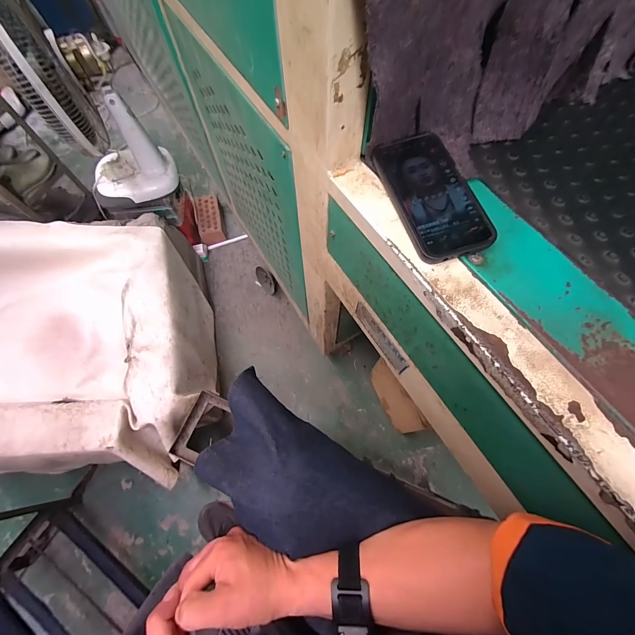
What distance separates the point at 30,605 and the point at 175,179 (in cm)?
136.1

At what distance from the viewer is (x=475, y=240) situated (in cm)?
29.8

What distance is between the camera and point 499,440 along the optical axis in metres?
0.325

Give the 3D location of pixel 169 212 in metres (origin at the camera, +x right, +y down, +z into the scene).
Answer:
(-0.583, -0.414, 1.152)

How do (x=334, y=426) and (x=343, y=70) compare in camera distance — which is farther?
(x=334, y=426)

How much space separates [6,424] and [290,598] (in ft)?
3.074

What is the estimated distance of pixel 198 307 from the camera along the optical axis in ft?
3.700

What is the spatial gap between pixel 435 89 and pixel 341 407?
0.989 meters

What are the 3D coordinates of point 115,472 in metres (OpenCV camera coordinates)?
(-0.709, 0.544, 1.028)

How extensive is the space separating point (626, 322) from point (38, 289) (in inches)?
63.88

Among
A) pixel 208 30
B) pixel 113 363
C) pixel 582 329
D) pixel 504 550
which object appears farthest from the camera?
pixel 113 363

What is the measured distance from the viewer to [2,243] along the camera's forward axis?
1.071 m

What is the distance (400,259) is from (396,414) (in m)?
0.861

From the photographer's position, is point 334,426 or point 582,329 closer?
point 582,329

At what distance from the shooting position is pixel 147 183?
106.1 centimetres

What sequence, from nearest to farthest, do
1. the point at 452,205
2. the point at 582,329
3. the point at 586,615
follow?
1. the point at 586,615
2. the point at 582,329
3. the point at 452,205

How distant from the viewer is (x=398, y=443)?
105.3 cm

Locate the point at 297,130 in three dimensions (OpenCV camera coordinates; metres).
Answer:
(-0.025, -0.236, 0.371)

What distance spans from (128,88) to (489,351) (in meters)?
2.527

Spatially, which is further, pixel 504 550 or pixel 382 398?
pixel 382 398

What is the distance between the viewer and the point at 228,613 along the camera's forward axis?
10.53 inches

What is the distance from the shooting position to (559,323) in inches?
10.76

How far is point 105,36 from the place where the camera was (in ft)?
6.266
